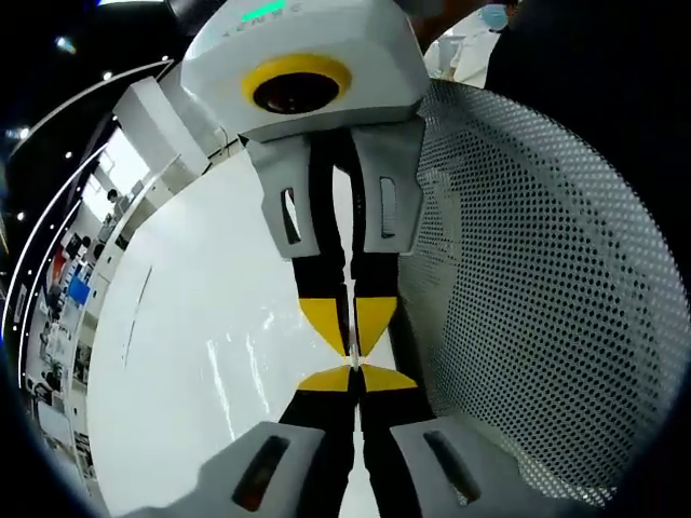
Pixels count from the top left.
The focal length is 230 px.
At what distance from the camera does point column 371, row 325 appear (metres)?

0.121

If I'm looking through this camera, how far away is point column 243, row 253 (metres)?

0.320

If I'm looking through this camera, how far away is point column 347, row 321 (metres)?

0.132

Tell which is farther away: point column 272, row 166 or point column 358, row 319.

point column 358, row 319

